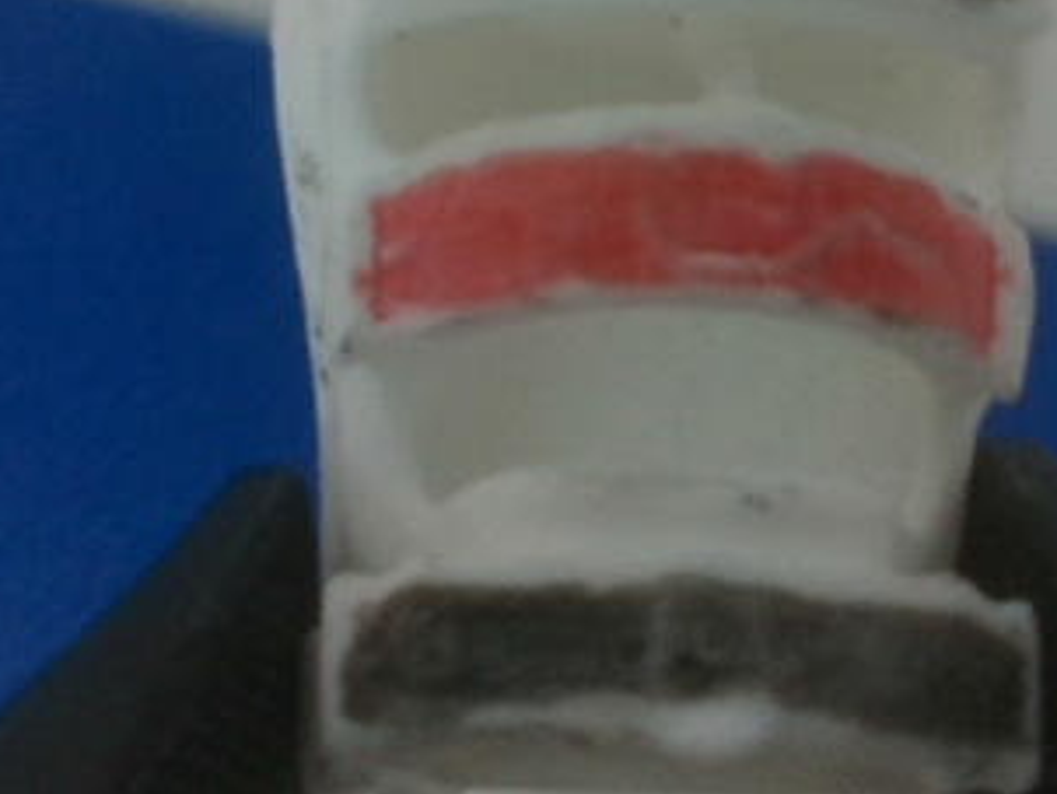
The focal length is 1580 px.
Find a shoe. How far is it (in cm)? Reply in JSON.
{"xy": [670, 99], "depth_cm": 9.1}
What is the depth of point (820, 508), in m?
0.09
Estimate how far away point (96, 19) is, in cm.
17.1
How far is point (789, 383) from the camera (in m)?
0.09
